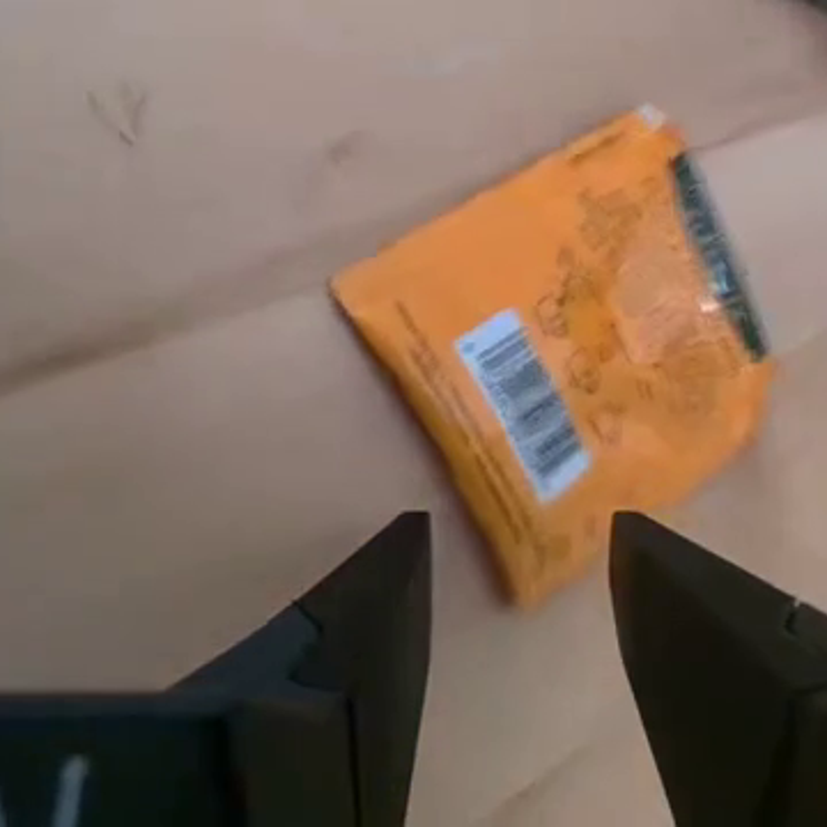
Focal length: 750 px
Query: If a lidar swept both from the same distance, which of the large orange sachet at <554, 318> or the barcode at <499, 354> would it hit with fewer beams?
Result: the barcode
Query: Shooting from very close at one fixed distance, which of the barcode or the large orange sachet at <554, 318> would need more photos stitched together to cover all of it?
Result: the large orange sachet
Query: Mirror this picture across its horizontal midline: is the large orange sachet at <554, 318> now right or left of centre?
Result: right
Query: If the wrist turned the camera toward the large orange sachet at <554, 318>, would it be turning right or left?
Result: right
